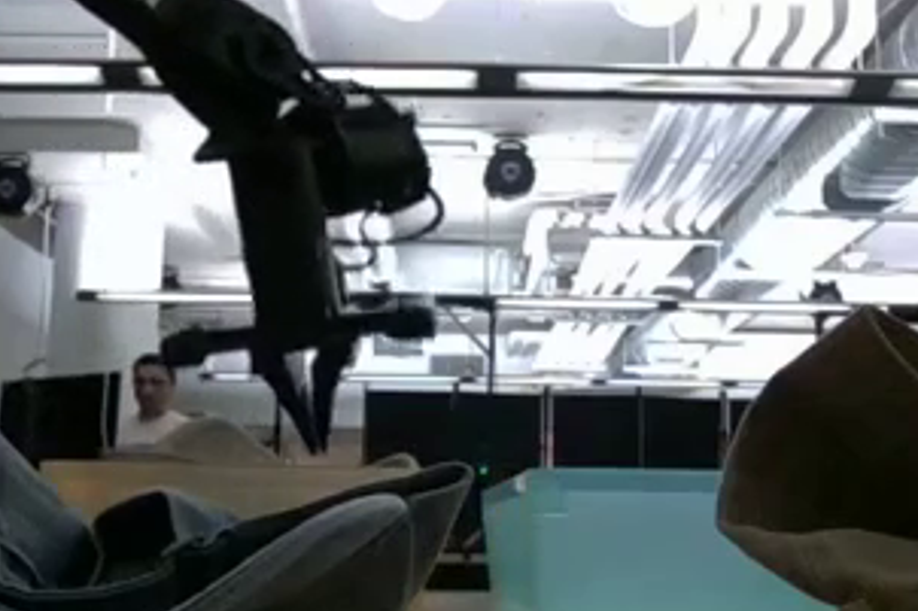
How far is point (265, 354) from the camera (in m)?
0.655
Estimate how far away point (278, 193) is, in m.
0.610
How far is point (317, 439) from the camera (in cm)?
68.9
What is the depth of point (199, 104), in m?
0.622
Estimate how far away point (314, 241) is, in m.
0.630
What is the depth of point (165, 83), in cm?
61.8
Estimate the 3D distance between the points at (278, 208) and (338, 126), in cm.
7.3
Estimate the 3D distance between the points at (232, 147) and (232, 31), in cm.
6.8
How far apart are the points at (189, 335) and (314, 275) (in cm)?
9.2
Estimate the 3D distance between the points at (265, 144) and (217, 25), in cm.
7.1
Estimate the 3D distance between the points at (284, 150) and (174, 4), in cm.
10.2
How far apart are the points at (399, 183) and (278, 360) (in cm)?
14.4
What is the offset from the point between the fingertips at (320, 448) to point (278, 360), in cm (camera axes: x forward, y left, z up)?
-4.5, 2.2, 5.8
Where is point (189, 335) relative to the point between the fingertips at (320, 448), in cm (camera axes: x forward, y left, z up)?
-5.4, 7.8, 7.3
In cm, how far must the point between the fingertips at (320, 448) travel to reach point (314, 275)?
13.0
